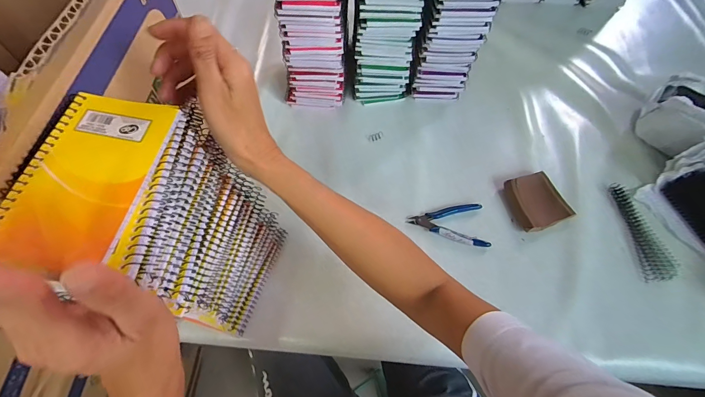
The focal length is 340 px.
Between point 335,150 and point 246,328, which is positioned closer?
point 246,328

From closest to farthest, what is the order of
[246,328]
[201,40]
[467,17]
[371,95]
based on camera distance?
[201,40]
[246,328]
[467,17]
[371,95]

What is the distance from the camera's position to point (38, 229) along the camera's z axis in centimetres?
21.5

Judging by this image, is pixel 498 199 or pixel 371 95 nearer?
pixel 498 199

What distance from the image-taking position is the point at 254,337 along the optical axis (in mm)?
449

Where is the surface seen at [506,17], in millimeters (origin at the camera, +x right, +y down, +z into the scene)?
(376, -441, 823)

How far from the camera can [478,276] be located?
1.640ft

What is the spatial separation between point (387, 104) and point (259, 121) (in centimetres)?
40.7

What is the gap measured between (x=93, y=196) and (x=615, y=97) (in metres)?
0.855

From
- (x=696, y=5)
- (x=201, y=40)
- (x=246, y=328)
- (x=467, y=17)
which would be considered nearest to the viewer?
(x=201, y=40)

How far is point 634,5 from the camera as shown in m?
0.847

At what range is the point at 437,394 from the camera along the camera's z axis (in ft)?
1.858

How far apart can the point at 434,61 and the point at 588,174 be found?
1.111 ft

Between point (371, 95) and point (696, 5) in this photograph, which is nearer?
point (371, 95)

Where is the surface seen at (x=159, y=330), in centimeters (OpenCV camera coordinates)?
(-11.7, 8.0, 20.3)

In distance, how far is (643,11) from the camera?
829 mm

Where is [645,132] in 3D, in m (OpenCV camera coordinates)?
(0.521, -0.117, 0.599)

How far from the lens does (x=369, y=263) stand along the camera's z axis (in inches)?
13.17

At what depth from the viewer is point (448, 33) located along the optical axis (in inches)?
20.35

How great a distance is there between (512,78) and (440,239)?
0.427 metres

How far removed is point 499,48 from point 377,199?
431 mm

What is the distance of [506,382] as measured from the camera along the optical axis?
26.1 cm

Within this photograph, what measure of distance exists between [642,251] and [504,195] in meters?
0.223
